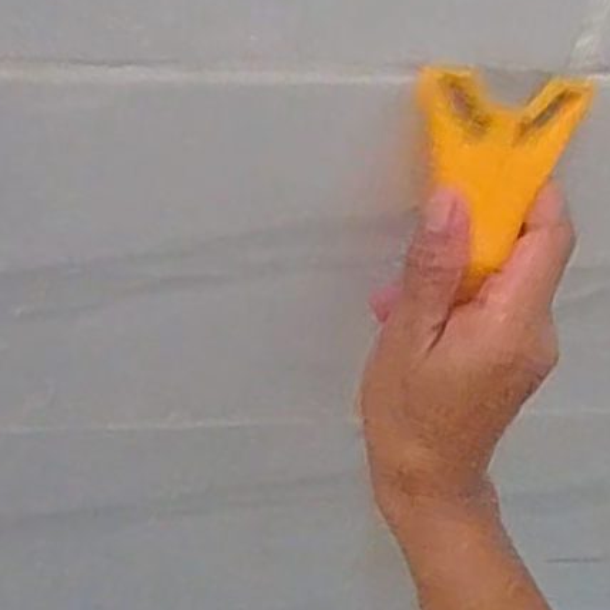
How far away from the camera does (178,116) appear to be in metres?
0.315

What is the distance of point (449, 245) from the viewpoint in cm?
30.9

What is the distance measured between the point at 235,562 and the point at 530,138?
19.35 inches

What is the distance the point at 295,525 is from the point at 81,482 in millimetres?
182

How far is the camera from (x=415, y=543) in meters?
0.322

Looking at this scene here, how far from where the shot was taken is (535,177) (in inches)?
12.68

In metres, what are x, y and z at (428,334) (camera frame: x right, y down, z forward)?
(0.042, 0.012, 0.314)

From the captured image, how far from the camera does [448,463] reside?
319 millimetres

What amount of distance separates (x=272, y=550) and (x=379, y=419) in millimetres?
425

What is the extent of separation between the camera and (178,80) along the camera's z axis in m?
0.305

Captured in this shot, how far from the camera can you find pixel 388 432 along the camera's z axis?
1.058 feet

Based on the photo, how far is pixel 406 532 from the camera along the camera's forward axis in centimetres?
32.2

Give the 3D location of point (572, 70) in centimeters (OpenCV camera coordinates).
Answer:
(8.8, -7.5, 32.0)

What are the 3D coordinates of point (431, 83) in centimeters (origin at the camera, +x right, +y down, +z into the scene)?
(3.9, -6.8, 30.5)

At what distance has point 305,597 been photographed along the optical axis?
28.14 inches
